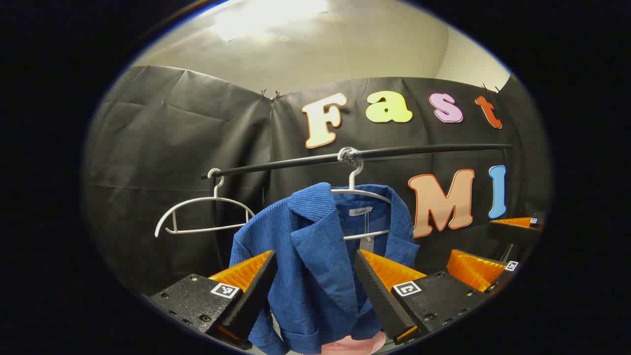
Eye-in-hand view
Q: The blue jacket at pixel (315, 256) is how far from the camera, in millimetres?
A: about 154 mm
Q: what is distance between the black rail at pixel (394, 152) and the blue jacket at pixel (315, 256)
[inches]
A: about 8.2 in
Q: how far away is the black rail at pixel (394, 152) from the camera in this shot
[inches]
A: about 9.0 in
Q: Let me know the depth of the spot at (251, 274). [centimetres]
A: about 8.9 cm
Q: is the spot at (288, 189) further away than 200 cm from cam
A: nope
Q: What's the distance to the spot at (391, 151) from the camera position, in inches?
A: about 9.0 in
